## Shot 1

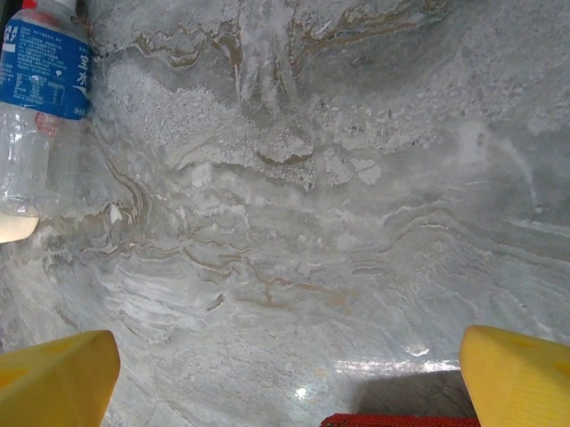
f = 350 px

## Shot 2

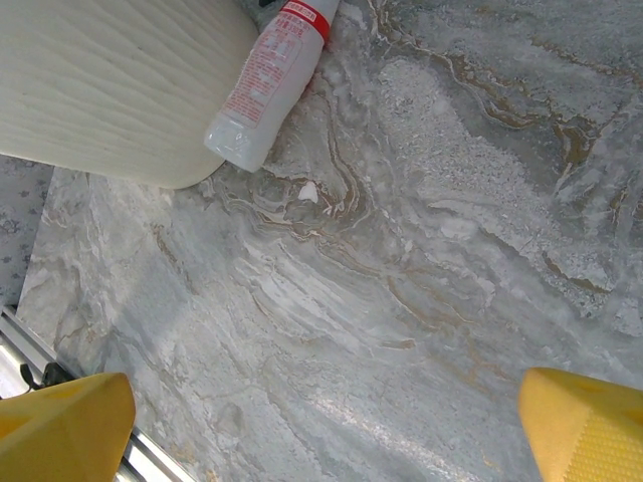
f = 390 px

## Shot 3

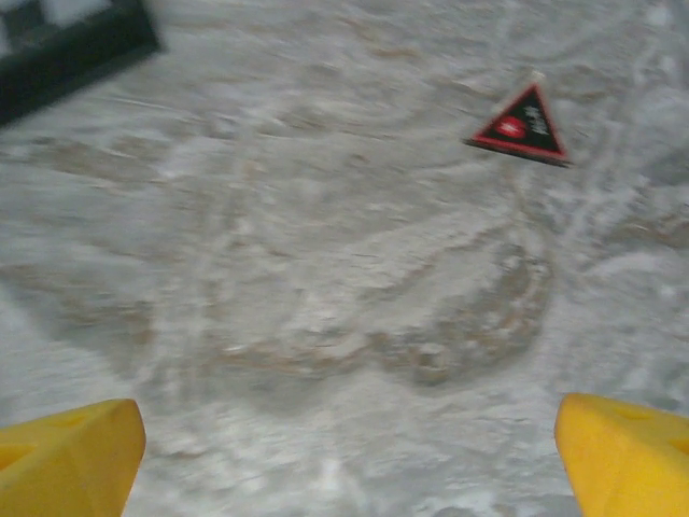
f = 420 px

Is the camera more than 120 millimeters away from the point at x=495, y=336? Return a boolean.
True

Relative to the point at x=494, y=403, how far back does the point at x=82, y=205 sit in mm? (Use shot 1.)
My estimate is 290 millimeters.

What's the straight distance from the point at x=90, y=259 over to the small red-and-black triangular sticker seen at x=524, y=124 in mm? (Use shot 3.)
Best guess: 307 millimeters.

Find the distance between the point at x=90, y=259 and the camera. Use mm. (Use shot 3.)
292 millimeters or so.

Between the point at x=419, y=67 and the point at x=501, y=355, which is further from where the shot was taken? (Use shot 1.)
The point at x=419, y=67, by depth.

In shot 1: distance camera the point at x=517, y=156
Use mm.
Roughly 132 millimeters.

